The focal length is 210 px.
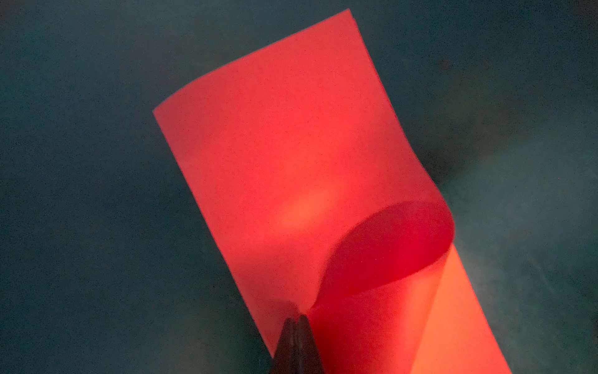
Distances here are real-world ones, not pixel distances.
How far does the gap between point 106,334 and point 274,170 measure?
0.353 feet

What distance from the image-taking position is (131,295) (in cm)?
9.9

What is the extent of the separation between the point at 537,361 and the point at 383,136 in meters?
0.123

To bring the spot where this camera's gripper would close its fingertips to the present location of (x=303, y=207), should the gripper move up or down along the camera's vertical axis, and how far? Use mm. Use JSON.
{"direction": "up", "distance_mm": 48}

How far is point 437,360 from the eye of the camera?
97 mm

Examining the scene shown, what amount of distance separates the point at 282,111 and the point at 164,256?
0.275ft

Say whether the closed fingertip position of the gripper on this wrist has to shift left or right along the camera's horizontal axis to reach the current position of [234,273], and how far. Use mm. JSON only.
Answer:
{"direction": "left", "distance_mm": 28}

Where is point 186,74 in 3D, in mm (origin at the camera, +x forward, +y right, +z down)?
(99, -52, -56)

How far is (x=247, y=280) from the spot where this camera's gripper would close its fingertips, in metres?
0.027

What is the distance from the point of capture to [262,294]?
97 millimetres

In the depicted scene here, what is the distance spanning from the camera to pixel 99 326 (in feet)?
0.324

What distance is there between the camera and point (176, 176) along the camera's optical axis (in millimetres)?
99

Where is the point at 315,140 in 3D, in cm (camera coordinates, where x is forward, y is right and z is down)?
(9.7, 0.9, -2.6)

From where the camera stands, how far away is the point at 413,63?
0.098m

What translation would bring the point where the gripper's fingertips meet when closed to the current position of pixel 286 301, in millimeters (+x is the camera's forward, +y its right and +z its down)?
(2, -4, -8)

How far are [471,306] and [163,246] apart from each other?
0.481 ft

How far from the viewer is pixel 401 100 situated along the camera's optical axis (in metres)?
0.098

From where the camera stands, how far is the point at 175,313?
9.9cm

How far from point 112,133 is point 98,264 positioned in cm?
5.8

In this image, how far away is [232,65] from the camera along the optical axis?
98mm

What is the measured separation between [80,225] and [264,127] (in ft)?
0.317

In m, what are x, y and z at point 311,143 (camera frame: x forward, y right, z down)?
(0.097, 0.007, -0.025)
